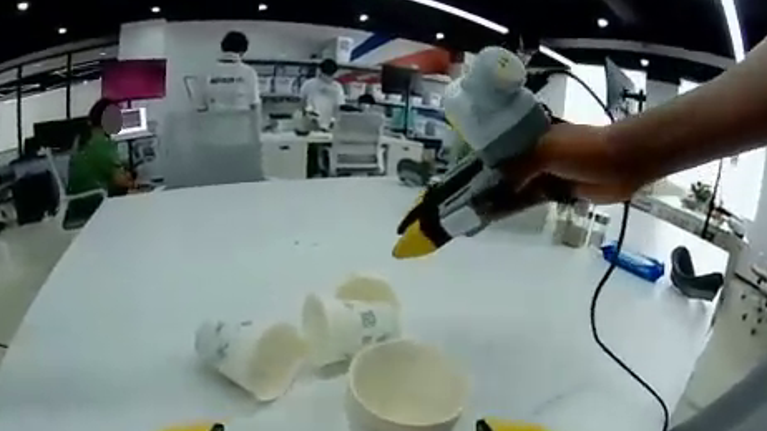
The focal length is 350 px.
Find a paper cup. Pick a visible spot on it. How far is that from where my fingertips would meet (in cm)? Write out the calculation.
Where the fingertips would meet: pixel (340, 400), depth ≈ 12.4 cm
Paper cup: pixel (259, 355), depth ≈ 28.9 cm
Ahead = object depth - fingertip depth = 28.9 - 12.4 = 16.5 cm
Right of the fingertips ≈ -7.3 cm
Down from the fingertips ≈ 2.7 cm
Distance = √(ahead² + right² + down²) = √(16.5² + (-7.3)² + 2.7²) = 18.2 cm
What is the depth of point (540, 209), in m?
0.826
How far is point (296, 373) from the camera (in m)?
0.335
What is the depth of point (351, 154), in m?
3.131
